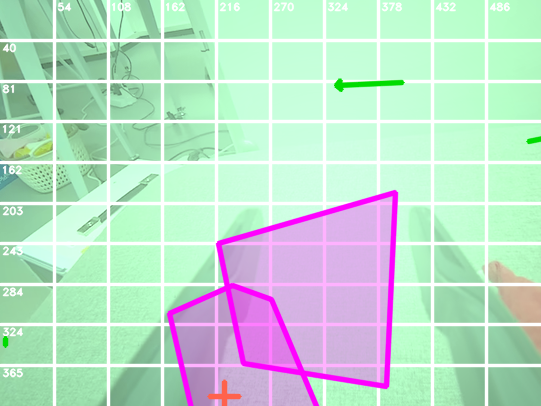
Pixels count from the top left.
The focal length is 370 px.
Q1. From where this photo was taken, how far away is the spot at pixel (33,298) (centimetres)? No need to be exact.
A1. ~99 centimetres

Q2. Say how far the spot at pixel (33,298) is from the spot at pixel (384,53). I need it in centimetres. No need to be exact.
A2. ~100 centimetres

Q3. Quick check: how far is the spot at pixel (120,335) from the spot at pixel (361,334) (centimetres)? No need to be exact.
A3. ~18 centimetres

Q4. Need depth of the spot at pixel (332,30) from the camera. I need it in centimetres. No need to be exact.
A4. ~57 centimetres

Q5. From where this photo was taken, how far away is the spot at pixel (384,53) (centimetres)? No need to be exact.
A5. ~56 centimetres

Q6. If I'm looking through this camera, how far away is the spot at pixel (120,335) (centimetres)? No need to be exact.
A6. ~29 centimetres

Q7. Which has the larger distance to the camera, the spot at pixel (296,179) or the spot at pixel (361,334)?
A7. The spot at pixel (296,179)

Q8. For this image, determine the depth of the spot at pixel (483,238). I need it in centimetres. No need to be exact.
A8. ~25 centimetres

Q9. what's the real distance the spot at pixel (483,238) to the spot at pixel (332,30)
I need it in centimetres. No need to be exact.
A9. ~44 centimetres

